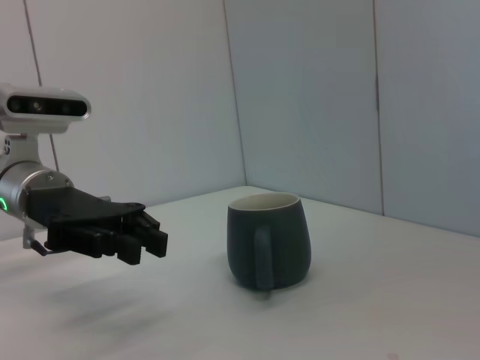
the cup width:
91 mm
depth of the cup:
464 mm
